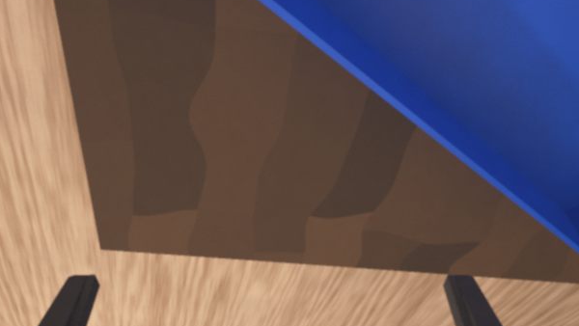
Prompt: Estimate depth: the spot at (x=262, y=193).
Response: Approximately 8.8 in

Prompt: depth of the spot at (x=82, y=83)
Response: Approximately 6.9 in

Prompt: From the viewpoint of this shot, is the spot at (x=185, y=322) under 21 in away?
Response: Yes

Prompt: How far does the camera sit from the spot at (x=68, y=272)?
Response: Approximately 10.7 in

